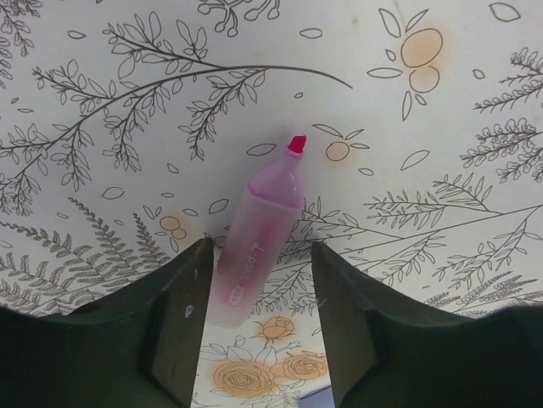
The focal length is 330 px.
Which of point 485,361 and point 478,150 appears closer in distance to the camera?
point 485,361

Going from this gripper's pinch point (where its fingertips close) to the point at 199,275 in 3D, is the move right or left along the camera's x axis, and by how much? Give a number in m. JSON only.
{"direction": "left", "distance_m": 0.022}

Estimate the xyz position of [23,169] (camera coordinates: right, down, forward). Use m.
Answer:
(-0.101, -0.016, 0.137)

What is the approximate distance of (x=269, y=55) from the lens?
10.8 cm

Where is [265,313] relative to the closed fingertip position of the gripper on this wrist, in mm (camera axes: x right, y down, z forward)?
(2, 38, 27)

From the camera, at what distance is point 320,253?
0.125 metres

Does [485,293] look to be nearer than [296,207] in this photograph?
No

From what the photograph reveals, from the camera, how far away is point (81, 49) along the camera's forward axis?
11.0 cm

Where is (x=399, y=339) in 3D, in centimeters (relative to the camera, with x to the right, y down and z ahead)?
(2.1, 2.1, 5.2)

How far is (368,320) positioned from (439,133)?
0.083 metres

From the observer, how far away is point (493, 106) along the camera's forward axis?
11.3cm

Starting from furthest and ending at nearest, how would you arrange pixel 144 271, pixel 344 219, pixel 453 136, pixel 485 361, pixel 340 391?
1. pixel 144 271
2. pixel 344 219
3. pixel 453 136
4. pixel 340 391
5. pixel 485 361

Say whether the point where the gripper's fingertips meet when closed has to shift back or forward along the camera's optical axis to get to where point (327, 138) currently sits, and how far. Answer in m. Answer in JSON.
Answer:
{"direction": "back", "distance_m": 0.027}

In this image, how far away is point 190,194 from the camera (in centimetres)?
13.9

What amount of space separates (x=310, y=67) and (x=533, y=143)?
0.086 m

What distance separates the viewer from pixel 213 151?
0.419 ft

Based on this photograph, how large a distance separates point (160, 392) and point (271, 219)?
6.6 cm

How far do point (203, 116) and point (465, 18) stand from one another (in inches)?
3.50

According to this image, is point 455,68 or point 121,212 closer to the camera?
point 455,68

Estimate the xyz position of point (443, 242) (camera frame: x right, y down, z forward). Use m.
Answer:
(0.078, 0.016, 0.145)

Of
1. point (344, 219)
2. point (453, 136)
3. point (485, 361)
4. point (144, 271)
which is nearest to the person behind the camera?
point (485, 361)

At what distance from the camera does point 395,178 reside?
129 millimetres

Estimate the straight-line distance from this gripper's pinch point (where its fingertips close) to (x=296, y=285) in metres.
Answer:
0.030

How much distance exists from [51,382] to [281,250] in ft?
0.377

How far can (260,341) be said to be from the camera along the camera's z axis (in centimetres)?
18.9

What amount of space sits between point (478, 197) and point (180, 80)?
122 mm

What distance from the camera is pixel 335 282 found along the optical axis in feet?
0.321
